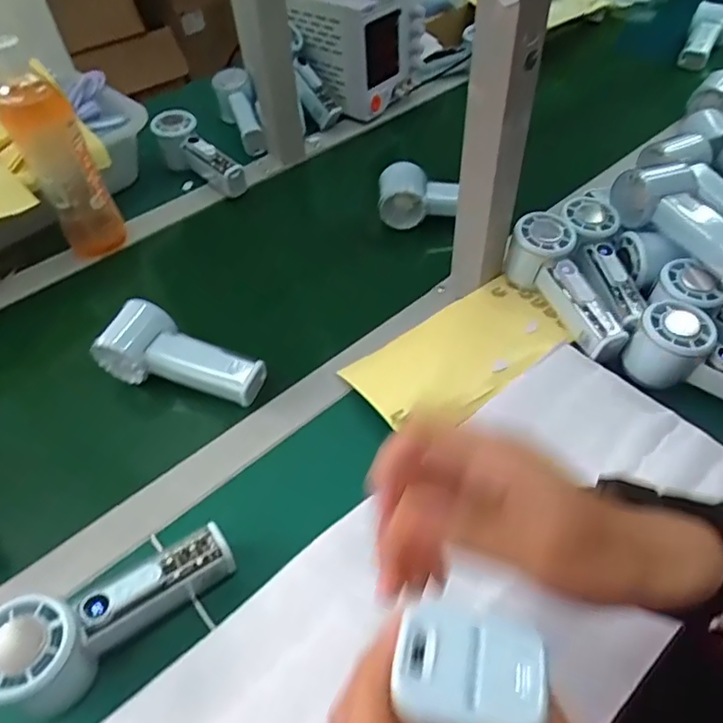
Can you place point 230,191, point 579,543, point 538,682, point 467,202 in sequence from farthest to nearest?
point 230,191, point 467,202, point 579,543, point 538,682

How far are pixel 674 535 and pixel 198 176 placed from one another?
667mm

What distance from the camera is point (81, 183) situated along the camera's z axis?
570 mm

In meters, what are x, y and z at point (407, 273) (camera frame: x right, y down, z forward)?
(0.060, -0.115, 0.739)

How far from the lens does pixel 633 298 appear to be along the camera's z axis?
52.4 centimetres

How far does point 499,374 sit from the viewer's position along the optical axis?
0.50 meters

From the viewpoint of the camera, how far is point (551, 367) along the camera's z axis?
494 mm

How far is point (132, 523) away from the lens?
43.3cm

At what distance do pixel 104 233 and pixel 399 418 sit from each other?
15.58 inches

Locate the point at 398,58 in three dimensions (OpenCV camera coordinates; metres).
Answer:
(0.051, -0.417, 0.778)

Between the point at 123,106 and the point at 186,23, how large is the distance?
5.865 ft

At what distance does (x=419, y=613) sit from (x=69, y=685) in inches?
12.00

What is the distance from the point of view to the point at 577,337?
0.52m

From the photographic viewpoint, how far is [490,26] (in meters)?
0.38

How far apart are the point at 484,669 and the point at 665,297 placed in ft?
1.42

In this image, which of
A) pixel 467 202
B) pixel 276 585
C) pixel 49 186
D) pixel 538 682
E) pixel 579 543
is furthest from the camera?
pixel 49 186

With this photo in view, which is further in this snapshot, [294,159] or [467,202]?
[294,159]

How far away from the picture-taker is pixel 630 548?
22.4cm

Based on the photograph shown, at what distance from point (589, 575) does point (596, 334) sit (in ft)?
1.08

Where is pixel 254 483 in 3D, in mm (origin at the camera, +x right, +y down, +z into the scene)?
(-90, 104, 477)

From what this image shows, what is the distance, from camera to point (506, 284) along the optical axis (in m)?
0.57

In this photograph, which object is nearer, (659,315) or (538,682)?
(538,682)

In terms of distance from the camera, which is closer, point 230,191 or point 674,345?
point 674,345
